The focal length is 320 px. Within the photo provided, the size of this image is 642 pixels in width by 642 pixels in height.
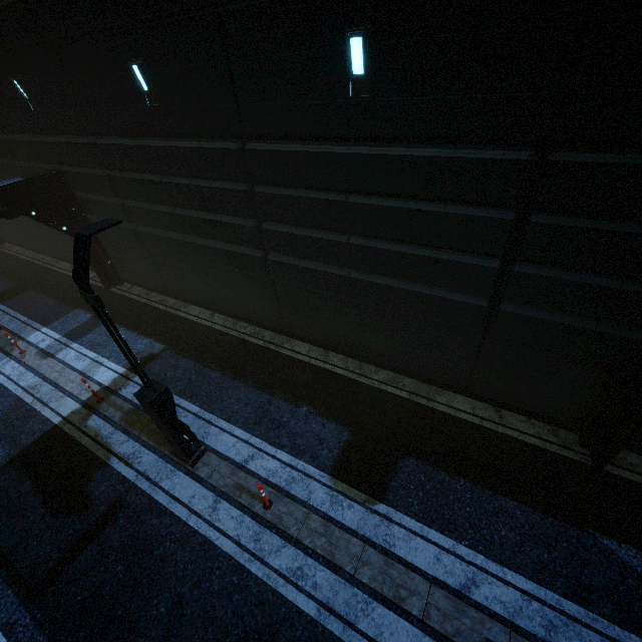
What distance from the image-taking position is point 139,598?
5852 mm

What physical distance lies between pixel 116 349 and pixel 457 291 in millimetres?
11124

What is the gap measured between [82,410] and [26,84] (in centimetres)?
1042

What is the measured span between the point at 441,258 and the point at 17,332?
51.4 ft

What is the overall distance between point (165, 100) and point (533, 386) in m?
11.3

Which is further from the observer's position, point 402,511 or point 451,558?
point 402,511

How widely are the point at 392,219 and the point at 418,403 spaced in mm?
4851

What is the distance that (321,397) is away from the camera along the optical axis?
8.95m

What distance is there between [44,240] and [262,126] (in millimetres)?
16791

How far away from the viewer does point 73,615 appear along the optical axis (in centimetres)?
574

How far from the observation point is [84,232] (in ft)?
15.2

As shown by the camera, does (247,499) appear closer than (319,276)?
Yes

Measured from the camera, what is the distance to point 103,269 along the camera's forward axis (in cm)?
1406

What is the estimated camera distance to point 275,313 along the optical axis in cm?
1085

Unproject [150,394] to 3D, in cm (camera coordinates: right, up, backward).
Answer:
(-333, -144, -629)

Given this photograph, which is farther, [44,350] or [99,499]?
[44,350]

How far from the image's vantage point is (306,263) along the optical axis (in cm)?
859

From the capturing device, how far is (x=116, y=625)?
5586mm

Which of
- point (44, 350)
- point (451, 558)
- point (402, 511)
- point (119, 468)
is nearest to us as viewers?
point (451, 558)

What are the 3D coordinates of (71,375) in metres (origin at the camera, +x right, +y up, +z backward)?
(-8.09, -1.77, -10.41)

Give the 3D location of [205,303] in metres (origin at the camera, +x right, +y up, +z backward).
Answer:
(-4.60, 0.70, -12.75)

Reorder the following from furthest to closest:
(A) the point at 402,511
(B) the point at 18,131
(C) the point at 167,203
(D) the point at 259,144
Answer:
(B) the point at 18,131 → (C) the point at 167,203 → (D) the point at 259,144 → (A) the point at 402,511

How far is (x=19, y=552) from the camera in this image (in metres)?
6.59
